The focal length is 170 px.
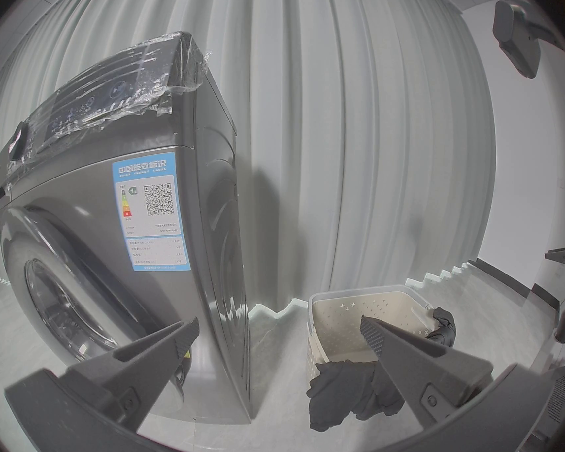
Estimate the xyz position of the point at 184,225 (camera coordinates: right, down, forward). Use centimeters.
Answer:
(-8.8, -0.1, 14.1)

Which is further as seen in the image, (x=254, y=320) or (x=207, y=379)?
(x=254, y=320)

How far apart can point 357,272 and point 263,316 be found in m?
0.55

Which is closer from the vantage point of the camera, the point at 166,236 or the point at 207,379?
the point at 166,236

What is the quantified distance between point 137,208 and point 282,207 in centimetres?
57.5

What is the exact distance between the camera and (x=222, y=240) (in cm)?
27.1

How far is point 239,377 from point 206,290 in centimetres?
26.1

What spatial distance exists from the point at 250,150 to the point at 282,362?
88.1 cm

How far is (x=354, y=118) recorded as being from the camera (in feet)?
2.24

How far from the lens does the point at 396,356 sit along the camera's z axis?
0.06 meters

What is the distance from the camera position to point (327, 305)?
50.8 cm

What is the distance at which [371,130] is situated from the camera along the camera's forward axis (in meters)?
0.66

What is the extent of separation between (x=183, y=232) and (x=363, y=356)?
815 millimetres

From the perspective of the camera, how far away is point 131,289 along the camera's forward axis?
0.488 ft

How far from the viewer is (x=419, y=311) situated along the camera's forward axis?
0.43 m

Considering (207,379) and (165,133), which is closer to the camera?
(165,133)

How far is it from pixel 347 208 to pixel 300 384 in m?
0.78

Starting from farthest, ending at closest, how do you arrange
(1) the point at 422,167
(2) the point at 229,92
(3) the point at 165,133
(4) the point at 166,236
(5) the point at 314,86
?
(1) the point at 422,167, (5) the point at 314,86, (2) the point at 229,92, (4) the point at 166,236, (3) the point at 165,133

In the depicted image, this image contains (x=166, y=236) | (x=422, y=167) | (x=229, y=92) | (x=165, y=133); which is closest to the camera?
(x=165, y=133)

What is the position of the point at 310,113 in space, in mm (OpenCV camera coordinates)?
(123, -486, 665)

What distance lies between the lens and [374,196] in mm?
776

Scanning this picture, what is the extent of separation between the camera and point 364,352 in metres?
0.59

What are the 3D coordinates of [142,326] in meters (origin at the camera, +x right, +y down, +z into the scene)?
(-0.178, 0.126, 0.157)
